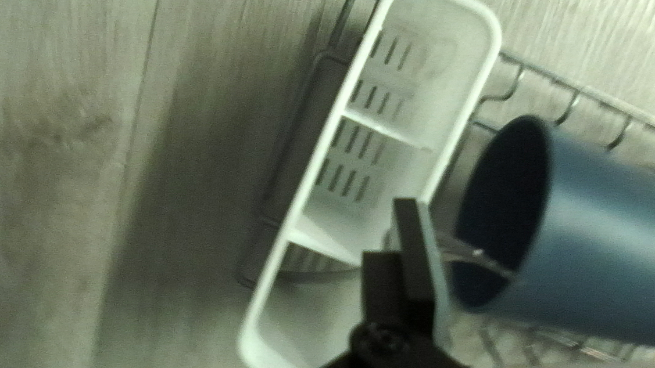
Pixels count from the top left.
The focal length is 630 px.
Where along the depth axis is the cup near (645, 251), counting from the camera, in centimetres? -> 25.4 cm
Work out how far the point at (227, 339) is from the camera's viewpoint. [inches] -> 14.0 in
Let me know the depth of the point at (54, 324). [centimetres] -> 35.2 cm
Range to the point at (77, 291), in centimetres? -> 34.9 cm
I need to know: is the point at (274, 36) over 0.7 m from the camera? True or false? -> False
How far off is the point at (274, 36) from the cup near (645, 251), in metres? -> 0.203 m
